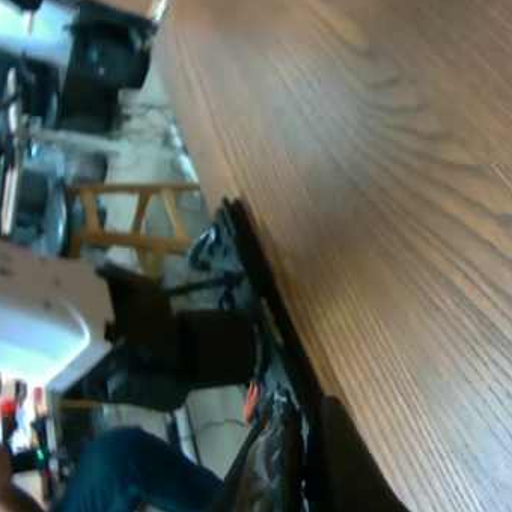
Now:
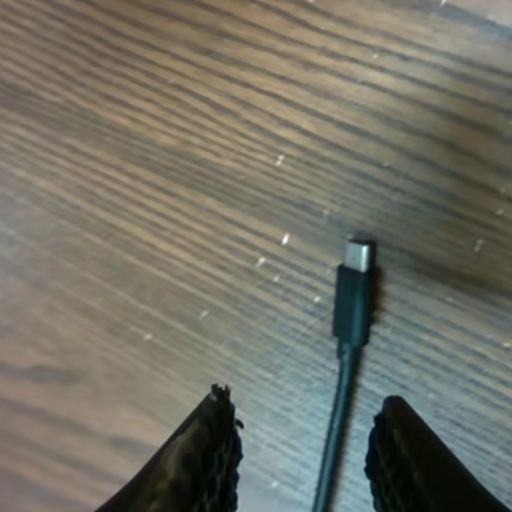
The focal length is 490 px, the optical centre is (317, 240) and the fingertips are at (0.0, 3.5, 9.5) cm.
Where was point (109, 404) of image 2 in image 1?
out of view
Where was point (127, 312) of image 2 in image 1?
out of view
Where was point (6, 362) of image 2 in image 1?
[484, 203]
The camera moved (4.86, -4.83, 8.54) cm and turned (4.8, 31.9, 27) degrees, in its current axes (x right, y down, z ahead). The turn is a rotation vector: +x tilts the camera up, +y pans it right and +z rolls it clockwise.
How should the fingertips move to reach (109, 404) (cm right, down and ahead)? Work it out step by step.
In image 1: out of view, so can't triangulate
Depth ≈ 17.4 cm
Right of the camera = (x − centre x) × depth / focal length = (109 − 317) × 17.4 / 490 = -7.4 cm
Down from the camera = (y − centre y) × depth / focal length = (404 − 240) × 17.4 / 490 = 5.8 cm
From the fingertips = (right, down, depth) − fingertips = (-7.4, 5.8, 17.4) − (0.0, 3.5, 9.5) = (-7.4, 2.3, 7.9) cm
Between the fingers? no
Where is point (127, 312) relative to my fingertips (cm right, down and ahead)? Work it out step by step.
In image 1: out of view, so can't triangulate
Depth ≈ 16.5 cm
Right of the camera = (x − centre x) × depth / focal length = (127 − 317) × 16.5 / 490 = -6.4 cm
Down from the camera = (y − centre y) × depth / focal length = (312 − 240) × 16.5 / 490 = 2.4 cm
From the fingertips = (right, down, depth) − fingertips = (-6.4, 2.4, 16.5) − (0.0, 3.5, 9.5) = (-6.4, -1.1, 7.0) cm
Between the fingers? no
